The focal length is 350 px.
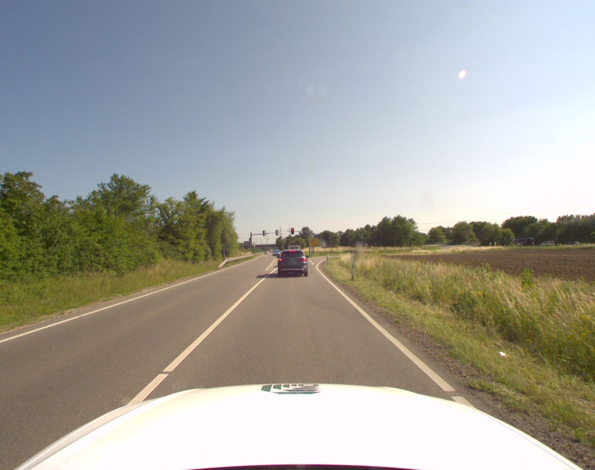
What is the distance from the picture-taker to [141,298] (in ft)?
38.1

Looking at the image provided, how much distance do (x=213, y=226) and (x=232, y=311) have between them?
125 ft

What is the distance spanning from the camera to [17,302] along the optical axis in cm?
1017

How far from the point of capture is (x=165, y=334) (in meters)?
6.46

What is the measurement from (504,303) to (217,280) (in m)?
14.3

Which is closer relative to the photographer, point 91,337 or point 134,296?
point 91,337

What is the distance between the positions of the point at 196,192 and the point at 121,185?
9332 millimetres

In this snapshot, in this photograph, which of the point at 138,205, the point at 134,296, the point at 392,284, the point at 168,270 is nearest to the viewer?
the point at 134,296

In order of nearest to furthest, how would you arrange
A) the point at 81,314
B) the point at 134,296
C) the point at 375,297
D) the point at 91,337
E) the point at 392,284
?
the point at 91,337 < the point at 81,314 < the point at 375,297 < the point at 134,296 < the point at 392,284

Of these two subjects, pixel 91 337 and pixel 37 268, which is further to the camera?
pixel 37 268

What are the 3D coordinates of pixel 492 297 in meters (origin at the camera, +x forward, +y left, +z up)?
(8.22, -4.43, -1.42)

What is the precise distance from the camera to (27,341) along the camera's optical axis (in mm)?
5919

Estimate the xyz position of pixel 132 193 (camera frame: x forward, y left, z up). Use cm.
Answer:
(2819, 1334, 325)

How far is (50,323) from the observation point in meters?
7.48

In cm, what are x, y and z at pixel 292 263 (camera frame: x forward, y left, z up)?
(2009, 34, -163)

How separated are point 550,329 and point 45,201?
1710 cm

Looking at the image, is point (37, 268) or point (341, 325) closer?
point (341, 325)

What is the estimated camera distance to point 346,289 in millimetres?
13555

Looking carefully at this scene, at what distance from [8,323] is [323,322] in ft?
23.3

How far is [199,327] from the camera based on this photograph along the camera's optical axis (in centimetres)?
704

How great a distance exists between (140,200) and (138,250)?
11.9 metres

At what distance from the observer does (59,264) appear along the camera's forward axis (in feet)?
45.2

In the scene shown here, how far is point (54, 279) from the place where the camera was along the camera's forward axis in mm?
12858
